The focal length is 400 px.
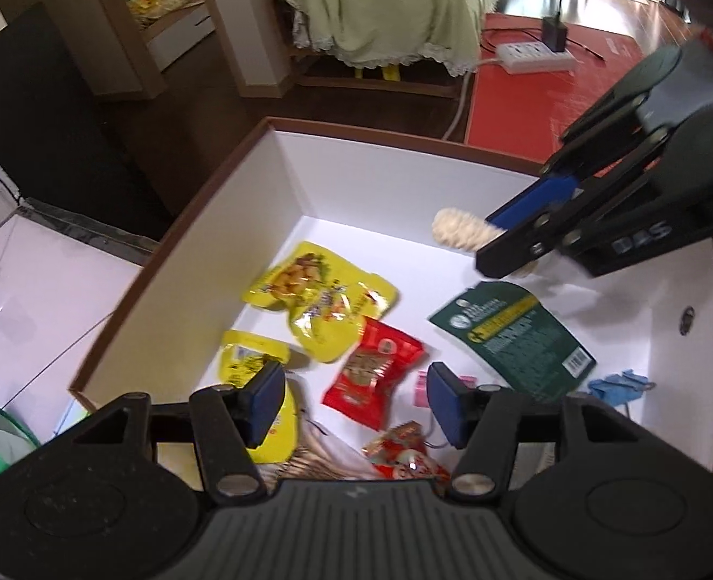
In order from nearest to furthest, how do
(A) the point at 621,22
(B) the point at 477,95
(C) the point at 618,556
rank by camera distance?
(C) the point at 618,556 → (B) the point at 477,95 → (A) the point at 621,22

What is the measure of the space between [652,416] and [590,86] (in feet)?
2.07

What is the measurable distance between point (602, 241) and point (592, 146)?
73mm

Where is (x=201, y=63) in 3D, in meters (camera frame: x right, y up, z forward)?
(-1.095, 1.579, 2.357)

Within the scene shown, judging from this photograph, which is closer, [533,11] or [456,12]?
[456,12]

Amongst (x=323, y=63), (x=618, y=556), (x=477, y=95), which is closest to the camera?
(x=618, y=556)

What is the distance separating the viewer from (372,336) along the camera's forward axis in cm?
28.9

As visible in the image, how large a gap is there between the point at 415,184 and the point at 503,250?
12.4 centimetres

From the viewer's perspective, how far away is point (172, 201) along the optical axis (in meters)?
1.60

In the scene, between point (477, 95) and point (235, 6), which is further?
point (235, 6)

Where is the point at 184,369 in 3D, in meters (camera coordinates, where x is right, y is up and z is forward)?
(-0.130, -0.061, 0.280)

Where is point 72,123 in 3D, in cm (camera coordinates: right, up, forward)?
(-65.9, 37.5, 69.9)

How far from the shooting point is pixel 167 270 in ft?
0.79

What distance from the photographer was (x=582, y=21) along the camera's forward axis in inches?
85.94

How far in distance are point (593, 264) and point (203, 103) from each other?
2.38 metres

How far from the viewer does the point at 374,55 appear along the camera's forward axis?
156.3 cm

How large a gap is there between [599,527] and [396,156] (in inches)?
10.20

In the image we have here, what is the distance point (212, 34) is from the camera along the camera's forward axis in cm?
263.0

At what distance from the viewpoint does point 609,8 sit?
7.623 feet

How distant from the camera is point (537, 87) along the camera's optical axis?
23.41 inches

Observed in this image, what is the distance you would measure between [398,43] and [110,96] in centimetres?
221.6

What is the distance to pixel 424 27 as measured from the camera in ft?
4.49

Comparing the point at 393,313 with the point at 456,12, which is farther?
the point at 456,12
